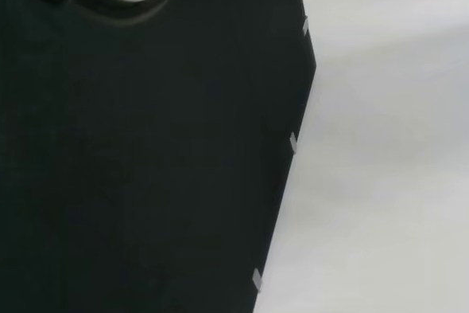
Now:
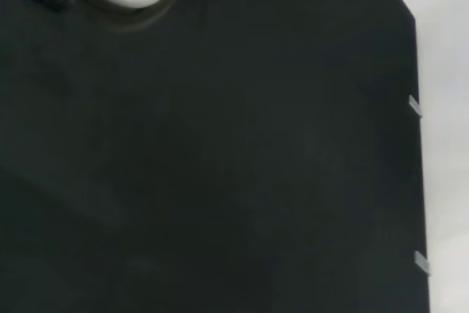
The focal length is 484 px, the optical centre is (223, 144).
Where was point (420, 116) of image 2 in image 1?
[294, 152]
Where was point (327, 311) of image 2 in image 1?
[173, 303]
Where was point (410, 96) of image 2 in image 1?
[292, 133]
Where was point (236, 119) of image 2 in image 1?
[152, 109]
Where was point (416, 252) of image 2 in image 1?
[256, 268]
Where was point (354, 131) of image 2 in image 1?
[242, 149]
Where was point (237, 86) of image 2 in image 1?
[161, 78]
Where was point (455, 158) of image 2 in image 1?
[310, 197]
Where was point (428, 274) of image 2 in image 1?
[259, 289]
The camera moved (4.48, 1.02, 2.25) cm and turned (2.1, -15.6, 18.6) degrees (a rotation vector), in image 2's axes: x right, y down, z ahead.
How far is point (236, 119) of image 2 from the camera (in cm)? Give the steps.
Match in image 1: (152, 109)
Lens distortion: small
Corrected for the turn = (152, 109) rotated by (-2.1, 15.6, -18.6) degrees = (278, 130)
Shift in x = 278 - 236 = 42 px
Pixels from centre = 278 - 223 = 55 px
Depth = (focal length · move right - pixels from centre · move ahead) / shift = (484 · 4.48 - 55 · 2.25) / 42 = (2168.32 - 123.75) / 42 = 2044.57 / 42 = 48.7 cm
